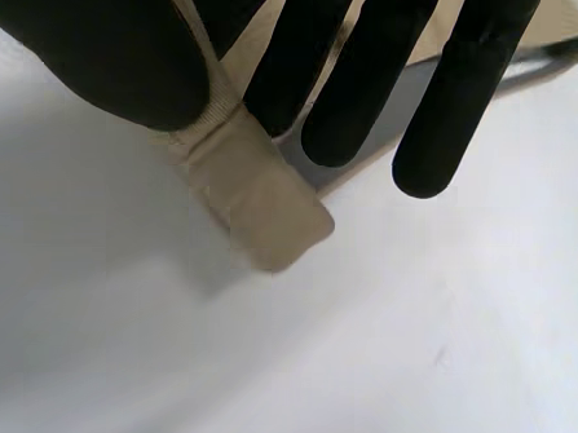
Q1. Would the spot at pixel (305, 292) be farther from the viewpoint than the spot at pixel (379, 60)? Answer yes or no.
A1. yes

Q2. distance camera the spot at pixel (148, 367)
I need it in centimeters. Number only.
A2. 17.0

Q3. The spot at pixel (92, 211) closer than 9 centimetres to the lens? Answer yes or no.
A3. no

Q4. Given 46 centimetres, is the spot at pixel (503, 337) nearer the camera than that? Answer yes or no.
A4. yes

